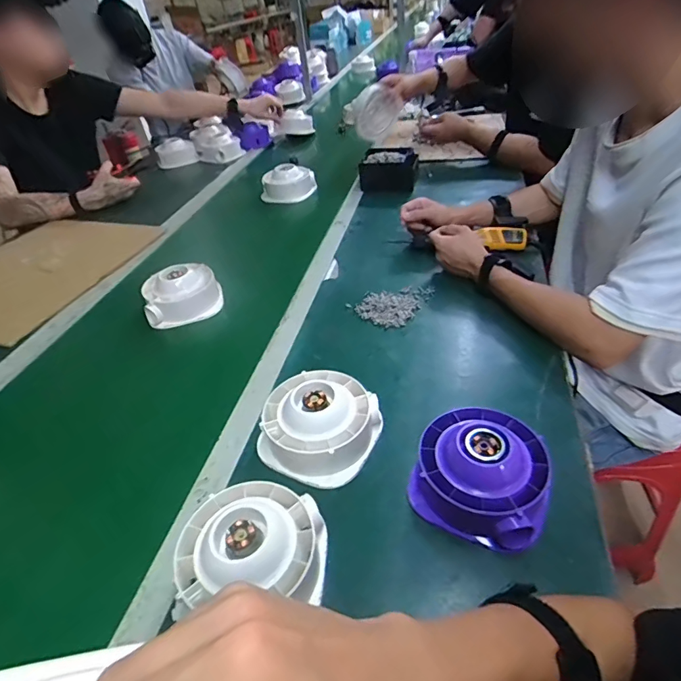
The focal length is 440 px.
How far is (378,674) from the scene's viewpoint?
0.531 feet

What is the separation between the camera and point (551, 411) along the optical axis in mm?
550

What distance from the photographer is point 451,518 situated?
45.2 cm

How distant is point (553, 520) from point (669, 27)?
60.1cm

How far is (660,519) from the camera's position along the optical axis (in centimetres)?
95.1

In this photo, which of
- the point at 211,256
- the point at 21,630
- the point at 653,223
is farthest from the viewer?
the point at 211,256

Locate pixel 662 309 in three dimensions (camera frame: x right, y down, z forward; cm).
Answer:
(38.6, -3.7, 52.9)

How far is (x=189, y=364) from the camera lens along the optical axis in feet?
3.073

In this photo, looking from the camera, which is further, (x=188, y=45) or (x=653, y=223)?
(x=188, y=45)

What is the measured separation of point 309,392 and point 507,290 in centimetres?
35.8

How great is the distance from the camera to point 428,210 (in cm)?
86.2

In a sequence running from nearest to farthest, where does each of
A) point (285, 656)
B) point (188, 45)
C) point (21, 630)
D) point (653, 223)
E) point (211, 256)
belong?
point (285, 656)
point (653, 223)
point (21, 630)
point (211, 256)
point (188, 45)

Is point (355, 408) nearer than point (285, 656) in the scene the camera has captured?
No

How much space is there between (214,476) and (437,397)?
298 millimetres

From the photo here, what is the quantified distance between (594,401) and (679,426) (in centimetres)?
12.6

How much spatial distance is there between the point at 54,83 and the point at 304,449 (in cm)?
143.6

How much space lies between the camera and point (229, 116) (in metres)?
1.512

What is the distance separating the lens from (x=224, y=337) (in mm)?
952

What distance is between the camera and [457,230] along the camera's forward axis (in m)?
0.754

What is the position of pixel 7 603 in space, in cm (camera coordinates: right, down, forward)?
(-53.1, 41.9, 70.7)

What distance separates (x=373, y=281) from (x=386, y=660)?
689 mm

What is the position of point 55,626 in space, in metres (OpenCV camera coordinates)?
(-0.477, 0.478, 0.742)

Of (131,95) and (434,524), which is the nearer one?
(434,524)
